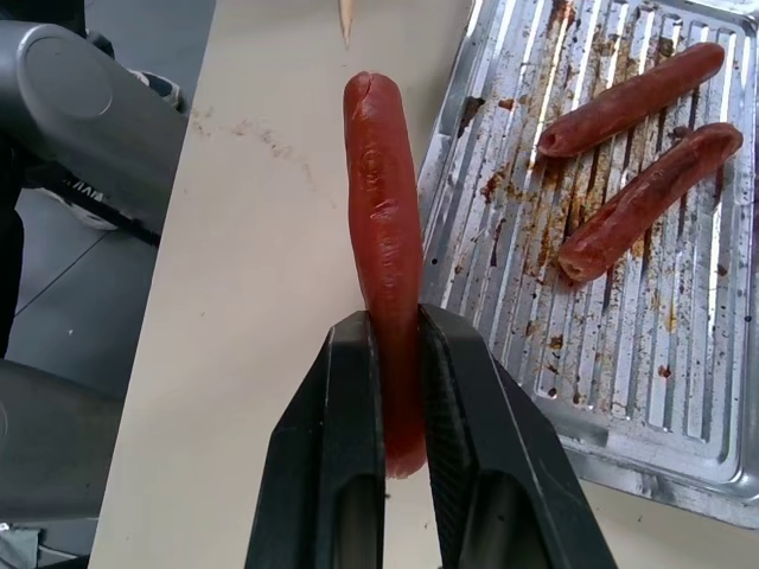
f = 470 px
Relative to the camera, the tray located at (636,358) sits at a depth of 16.9 cm.
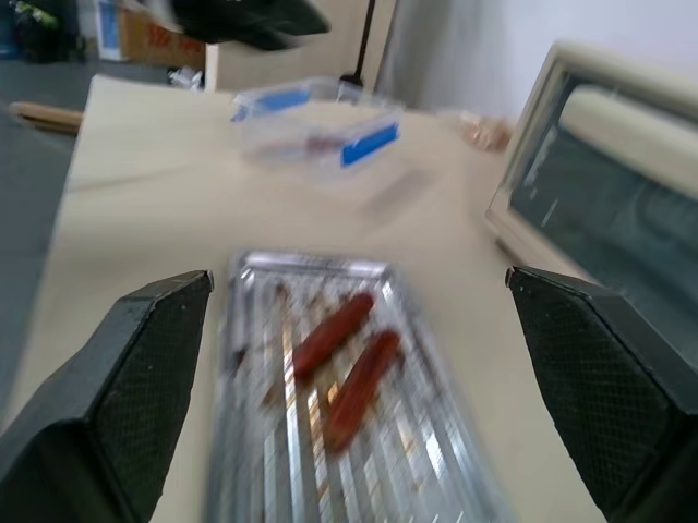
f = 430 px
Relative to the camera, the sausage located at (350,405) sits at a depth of 23.3 cm.
